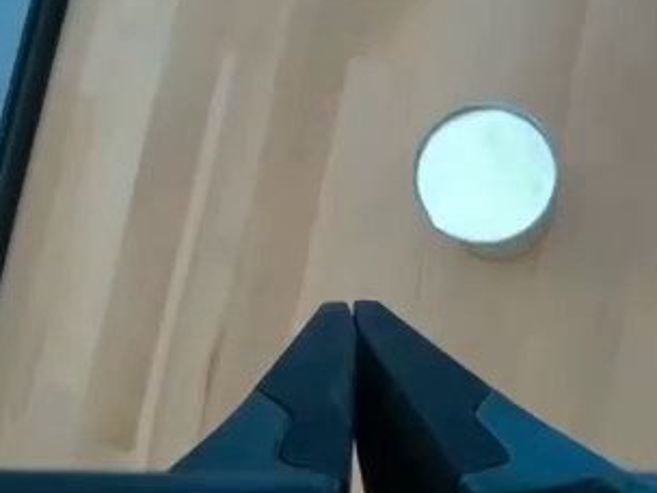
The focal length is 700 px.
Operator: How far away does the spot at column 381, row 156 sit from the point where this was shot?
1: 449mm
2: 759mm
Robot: 1
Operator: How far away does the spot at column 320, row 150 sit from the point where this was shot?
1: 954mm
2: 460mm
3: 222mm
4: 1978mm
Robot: 2
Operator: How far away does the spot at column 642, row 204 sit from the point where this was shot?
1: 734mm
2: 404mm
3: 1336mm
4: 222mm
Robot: 2
